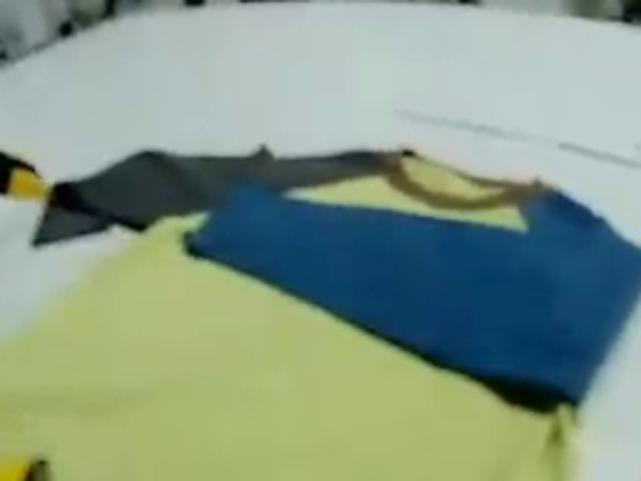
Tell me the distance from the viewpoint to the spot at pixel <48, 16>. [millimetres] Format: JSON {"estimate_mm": 4941}
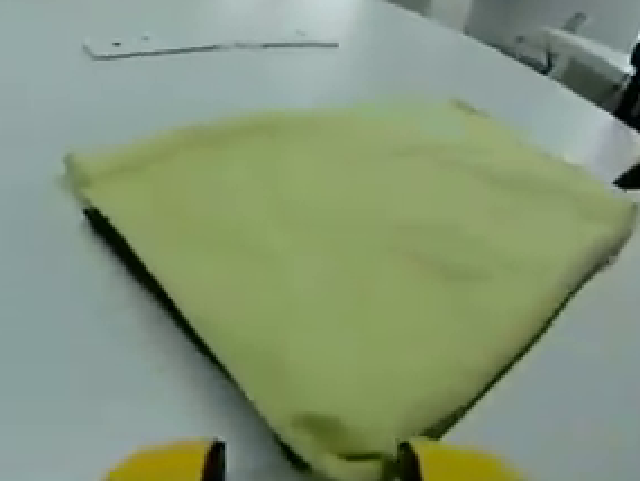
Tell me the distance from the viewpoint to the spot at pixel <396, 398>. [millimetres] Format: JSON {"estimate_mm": 157}
